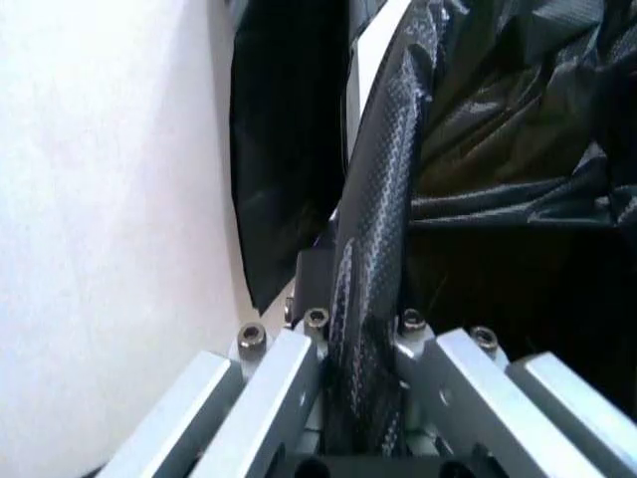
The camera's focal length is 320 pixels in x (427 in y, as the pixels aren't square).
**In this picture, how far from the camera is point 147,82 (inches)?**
11.9 in.

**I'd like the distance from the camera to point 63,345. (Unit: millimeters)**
334 mm.

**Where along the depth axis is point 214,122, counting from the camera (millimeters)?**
351 mm.

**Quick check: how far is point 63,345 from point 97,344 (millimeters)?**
30 mm.

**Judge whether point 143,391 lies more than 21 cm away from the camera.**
Yes.

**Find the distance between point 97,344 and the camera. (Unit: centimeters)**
35.3 cm.

